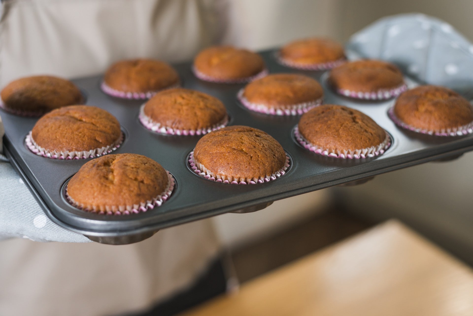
max dimension of the cupcake liner near <126, 208>:
0.065 m
